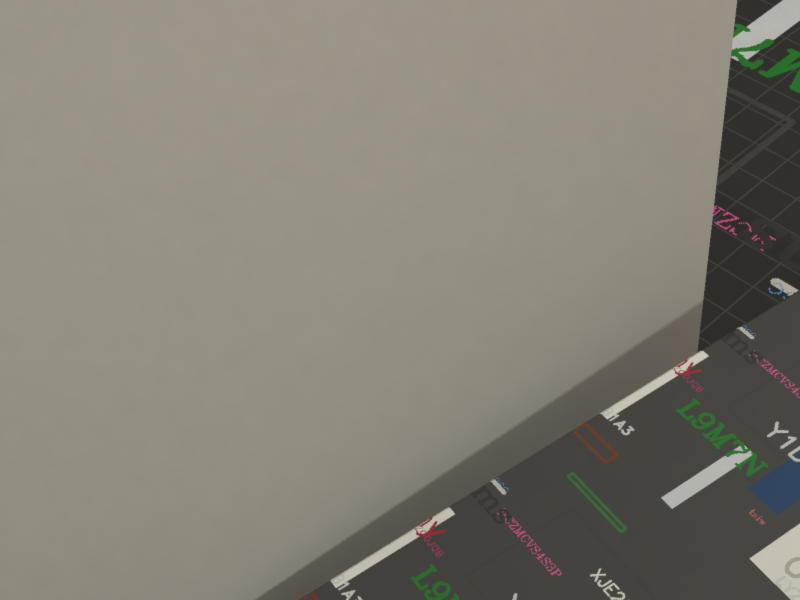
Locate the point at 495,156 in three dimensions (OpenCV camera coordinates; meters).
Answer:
(0.019, -0.029, 0.266)

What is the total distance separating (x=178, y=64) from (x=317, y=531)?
0.437ft

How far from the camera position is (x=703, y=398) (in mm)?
317

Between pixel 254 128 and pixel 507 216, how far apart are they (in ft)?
0.253

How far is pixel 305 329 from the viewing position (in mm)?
258

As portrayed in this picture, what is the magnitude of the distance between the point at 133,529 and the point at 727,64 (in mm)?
165

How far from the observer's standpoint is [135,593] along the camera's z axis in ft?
0.888

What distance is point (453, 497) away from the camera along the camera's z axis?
0.333 metres

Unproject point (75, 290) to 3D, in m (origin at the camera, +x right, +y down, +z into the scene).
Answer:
(-0.052, -0.002, 0.215)

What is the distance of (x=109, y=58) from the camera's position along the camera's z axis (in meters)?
0.194

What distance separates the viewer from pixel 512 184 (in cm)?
27.5

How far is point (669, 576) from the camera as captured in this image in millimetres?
286

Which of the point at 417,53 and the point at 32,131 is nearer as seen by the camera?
the point at 32,131

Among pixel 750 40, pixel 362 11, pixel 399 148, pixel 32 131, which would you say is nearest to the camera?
pixel 32 131

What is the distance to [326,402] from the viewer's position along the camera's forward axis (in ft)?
0.906

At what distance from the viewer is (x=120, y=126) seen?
7.96 inches

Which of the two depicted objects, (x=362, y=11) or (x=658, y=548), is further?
(x=658, y=548)

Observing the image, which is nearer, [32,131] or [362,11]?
[32,131]

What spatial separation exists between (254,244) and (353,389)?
5.5cm

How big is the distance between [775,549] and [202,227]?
0.146 m

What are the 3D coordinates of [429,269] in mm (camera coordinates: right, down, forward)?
(6, -6, 273)

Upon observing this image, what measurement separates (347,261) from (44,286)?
6.4 centimetres

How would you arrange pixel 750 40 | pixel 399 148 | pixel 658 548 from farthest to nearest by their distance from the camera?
1. pixel 750 40
2. pixel 658 548
3. pixel 399 148
